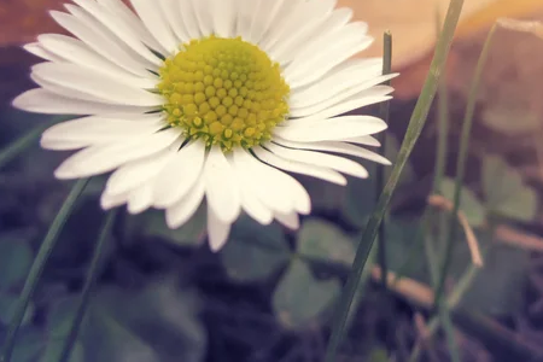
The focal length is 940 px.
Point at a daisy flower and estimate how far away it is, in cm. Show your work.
Location: (209, 86)
Opposite edges: (31, 79), (390, 97)
Apparent size = sqrt((390 - 31)^2 + (97 - 79)^2) = 359 px
Real size ≈ 2.3 cm
Depth = focal length * real size / apparent size = 940 * 2.3 / 359 = 6.0 cm
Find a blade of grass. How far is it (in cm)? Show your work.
Location: (463, 163)
Opposite edges: (437, 303), (495, 23)
Apparent size = sqrt((495 - 437)^2 + (303 - 23)^2) = 286 px
Real size ≈ 1.9 cm
Depth = focal length * real size / apparent size = 940 * 1.9 / 286 = 6.2 cm
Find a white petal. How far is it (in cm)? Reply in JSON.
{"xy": [69, 105], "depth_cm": 5.4}
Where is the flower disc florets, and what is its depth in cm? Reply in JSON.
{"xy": [223, 92], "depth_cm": 6.0}
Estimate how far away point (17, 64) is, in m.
0.07
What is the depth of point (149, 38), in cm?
6.2
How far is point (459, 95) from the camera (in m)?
0.09
